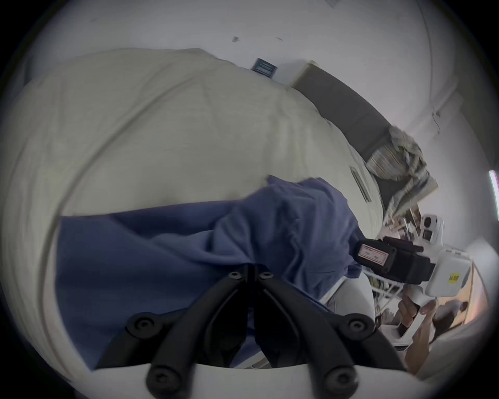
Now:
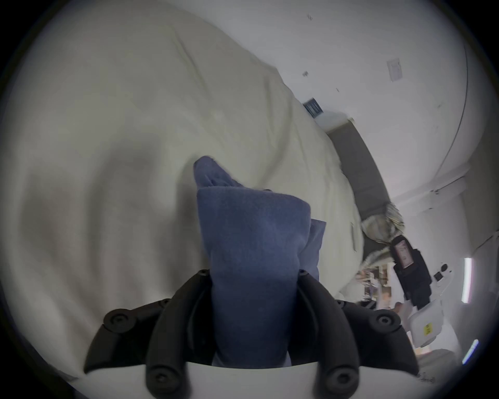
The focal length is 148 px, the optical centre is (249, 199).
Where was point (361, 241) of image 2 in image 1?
[375, 186]
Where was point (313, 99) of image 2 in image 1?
[258, 59]
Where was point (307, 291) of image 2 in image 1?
on the gripper
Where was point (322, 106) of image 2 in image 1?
[273, 62]
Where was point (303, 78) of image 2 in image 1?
[236, 43]
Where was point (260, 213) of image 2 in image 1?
moved
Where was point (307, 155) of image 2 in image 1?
[221, 97]
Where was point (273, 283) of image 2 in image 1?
moved
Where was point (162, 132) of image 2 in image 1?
out of view
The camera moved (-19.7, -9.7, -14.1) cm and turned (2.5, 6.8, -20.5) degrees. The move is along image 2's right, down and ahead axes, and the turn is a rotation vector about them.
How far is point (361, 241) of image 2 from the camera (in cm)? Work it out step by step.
In image 1: (375, 186)
Lens distortion: too large to triangulate
Estimated depth: about 74.1 cm
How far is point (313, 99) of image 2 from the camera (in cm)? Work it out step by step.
In image 1: (258, 59)
Lens distortion: too large to triangulate
Estimated depth: about 94.5 cm
